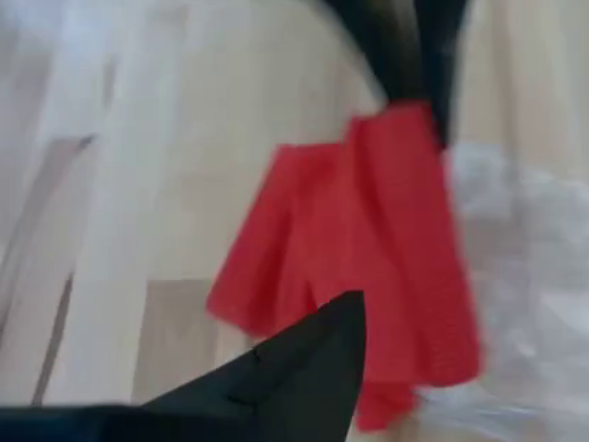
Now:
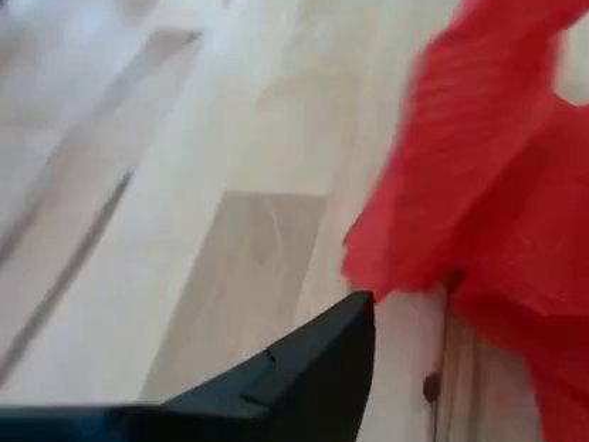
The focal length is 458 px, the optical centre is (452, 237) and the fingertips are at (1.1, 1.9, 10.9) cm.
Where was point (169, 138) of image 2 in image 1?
[93, 243]
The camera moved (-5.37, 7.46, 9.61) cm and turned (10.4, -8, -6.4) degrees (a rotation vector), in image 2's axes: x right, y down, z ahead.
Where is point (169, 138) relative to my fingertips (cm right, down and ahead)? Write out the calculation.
In image 1: (93, 243)
Lens distortion: small
With the camera's turn undone = (93, 243) rotated by (-10.4, 8, 6.4) degrees = (180, 289)
Disparity in y = 289 - 138 = 151 px
Pixels from centre = 289 - 237 = 52 px
Depth = (focal length · move down - pixels from centre · move ahead) / disparity = (458 · 7.46 - 52 · 9.61) / 151 = (3416.68 - 499.72) / 151 = 2916.96 / 151 = 19.3 cm
Right of the camera ≈ -12.1 cm
Down from the camera ≈ -4.2 cm
Offset = (right, down, depth) - fingertips = (-12.1, -4.2, 19.3) - (1.1, 1.9, 10.9) = (-13.2, -6.1, 8.4) cm
If I closed now, would that point be between the fingertips? no
